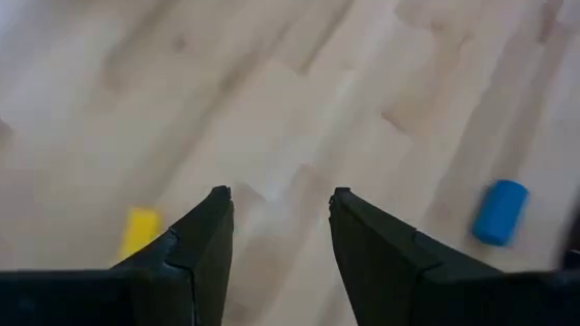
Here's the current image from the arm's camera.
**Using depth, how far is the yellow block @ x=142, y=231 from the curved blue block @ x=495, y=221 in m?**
0.326

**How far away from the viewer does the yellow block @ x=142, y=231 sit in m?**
0.283

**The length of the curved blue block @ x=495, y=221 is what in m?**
0.067

